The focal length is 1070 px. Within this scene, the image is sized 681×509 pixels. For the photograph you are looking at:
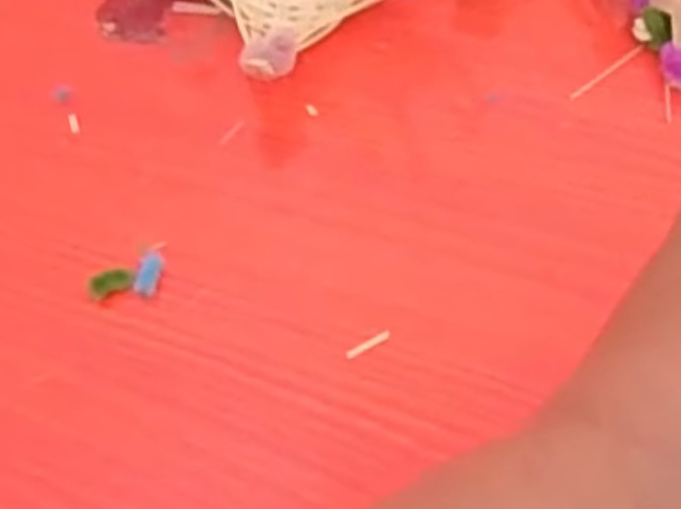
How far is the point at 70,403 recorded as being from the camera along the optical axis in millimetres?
320

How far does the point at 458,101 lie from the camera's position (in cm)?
38.7

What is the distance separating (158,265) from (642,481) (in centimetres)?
19.2

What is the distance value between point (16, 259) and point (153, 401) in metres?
0.075

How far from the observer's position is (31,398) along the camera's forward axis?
0.323 m

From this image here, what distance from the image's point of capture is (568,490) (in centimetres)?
19.9

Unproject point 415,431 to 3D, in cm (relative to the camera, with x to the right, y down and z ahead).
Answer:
(2.2, 5.1, 30.7)

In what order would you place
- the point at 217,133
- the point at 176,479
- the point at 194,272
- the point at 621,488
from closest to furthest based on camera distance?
the point at 621,488 → the point at 176,479 → the point at 194,272 → the point at 217,133

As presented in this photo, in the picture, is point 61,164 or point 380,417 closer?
point 380,417

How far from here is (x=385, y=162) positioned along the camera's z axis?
1.217 feet

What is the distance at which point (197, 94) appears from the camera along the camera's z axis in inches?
15.45

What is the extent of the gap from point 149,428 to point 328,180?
10.6 centimetres

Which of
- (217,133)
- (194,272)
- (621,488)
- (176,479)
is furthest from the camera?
(217,133)

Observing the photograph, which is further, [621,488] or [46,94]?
[46,94]

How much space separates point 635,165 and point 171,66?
17.3 centimetres

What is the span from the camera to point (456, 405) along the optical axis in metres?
0.311

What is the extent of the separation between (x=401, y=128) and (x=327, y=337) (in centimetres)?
9.2

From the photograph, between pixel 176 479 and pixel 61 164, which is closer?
pixel 176 479

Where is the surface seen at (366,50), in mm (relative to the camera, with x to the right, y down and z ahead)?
(10, -76, 403)

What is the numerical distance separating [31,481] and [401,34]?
0.209m

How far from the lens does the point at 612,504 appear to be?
197 millimetres

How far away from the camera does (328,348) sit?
12.80 inches

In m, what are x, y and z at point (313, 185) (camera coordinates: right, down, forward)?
(-0.009, -0.023, 0.366)
